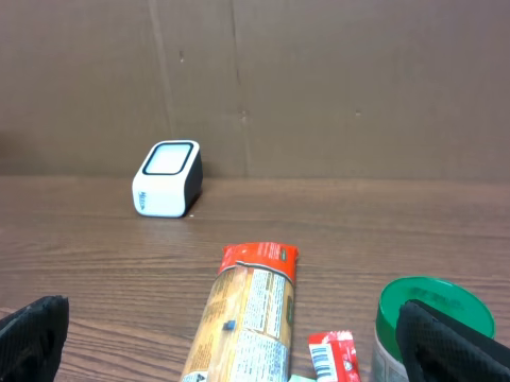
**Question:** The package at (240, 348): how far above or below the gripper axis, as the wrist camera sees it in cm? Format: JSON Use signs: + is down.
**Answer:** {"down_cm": 15.1}

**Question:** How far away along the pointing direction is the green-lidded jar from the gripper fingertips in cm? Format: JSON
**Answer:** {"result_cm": 11.2}

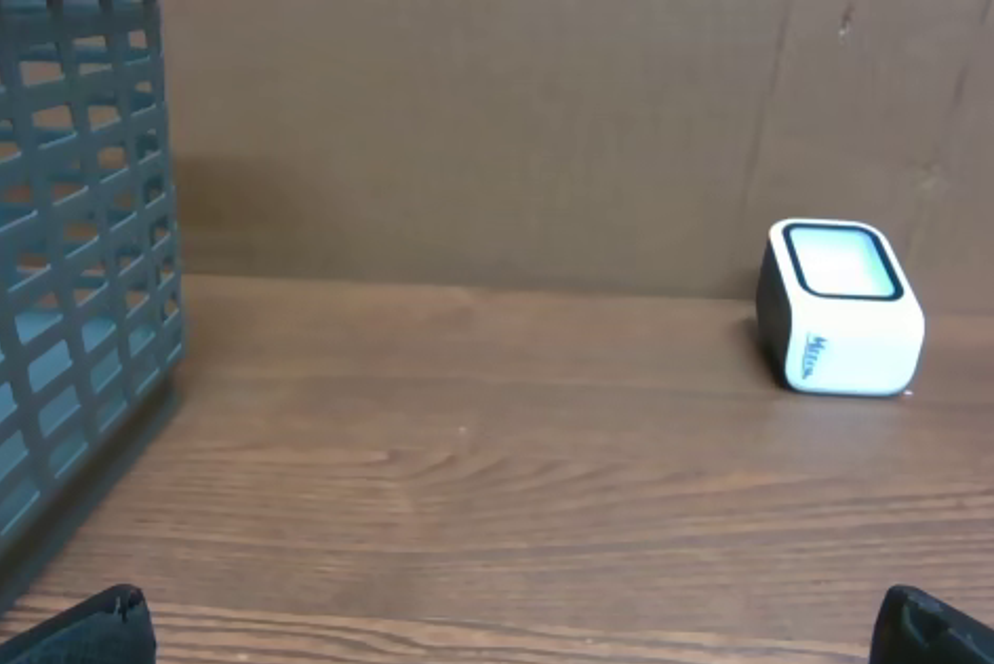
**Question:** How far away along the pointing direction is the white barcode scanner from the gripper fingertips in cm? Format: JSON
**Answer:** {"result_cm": 35.6}

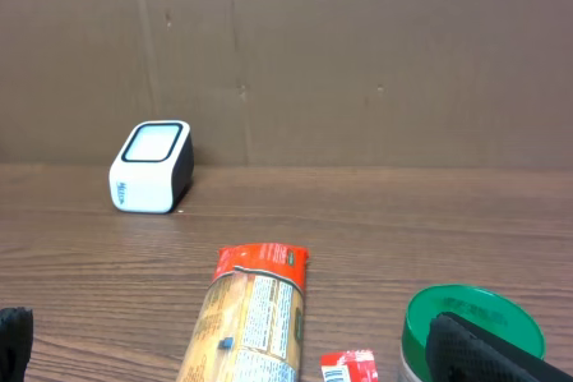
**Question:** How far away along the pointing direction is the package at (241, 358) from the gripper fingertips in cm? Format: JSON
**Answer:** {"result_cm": 12.9}

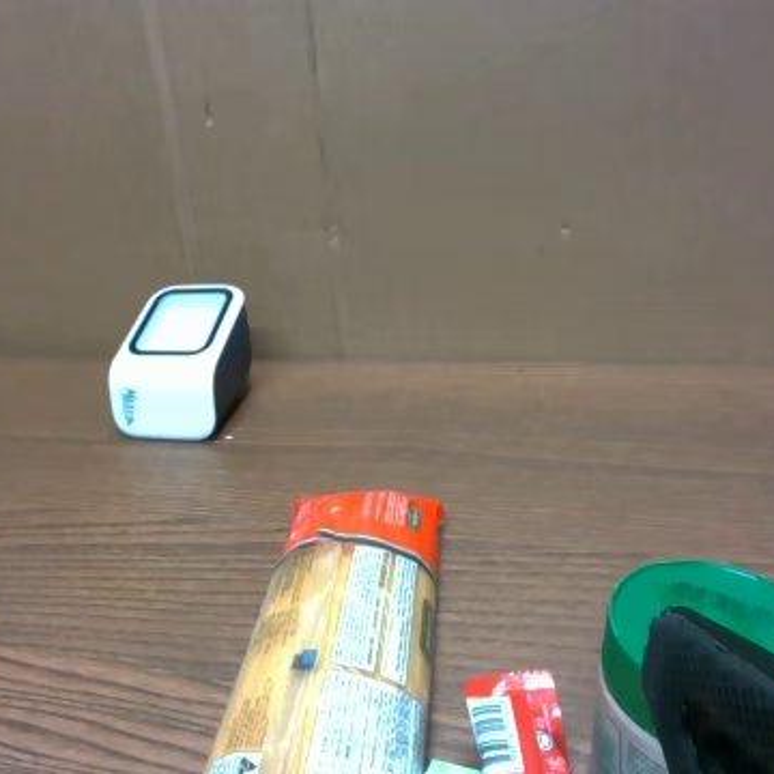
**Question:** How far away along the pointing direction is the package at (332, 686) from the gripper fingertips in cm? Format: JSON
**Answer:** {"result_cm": 12.8}

